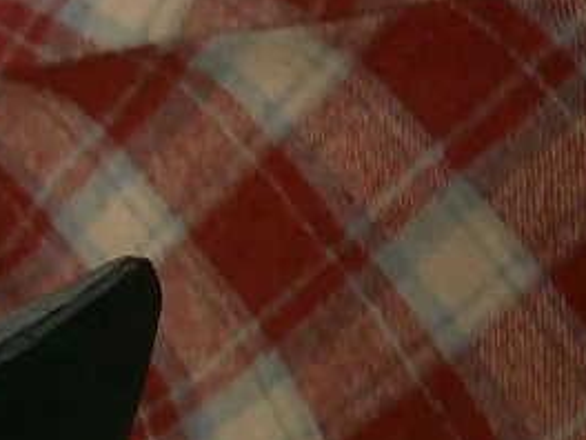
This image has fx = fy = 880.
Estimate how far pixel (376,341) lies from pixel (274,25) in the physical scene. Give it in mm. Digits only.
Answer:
107
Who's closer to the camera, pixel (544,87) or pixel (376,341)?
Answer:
pixel (544,87)
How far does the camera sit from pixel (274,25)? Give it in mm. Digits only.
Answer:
280
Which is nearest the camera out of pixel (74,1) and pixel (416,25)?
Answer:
pixel (416,25)
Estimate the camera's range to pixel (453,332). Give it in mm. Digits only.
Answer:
278
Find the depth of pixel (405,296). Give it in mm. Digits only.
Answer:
284
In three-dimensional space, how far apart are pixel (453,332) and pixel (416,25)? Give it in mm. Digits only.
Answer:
97
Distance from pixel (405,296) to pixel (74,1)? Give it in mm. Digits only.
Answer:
147
